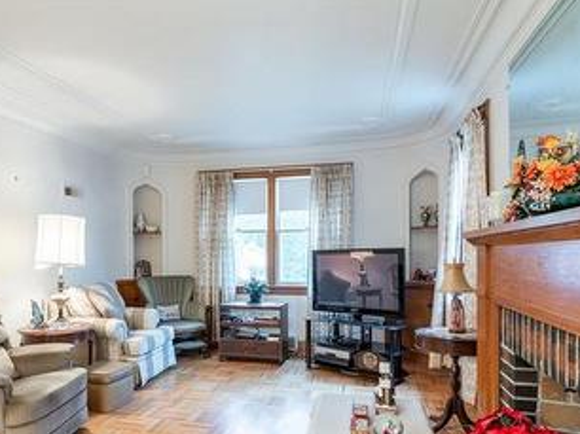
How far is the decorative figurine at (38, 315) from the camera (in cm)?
351.2
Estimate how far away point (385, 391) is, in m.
2.176
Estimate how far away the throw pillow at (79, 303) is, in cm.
394.1
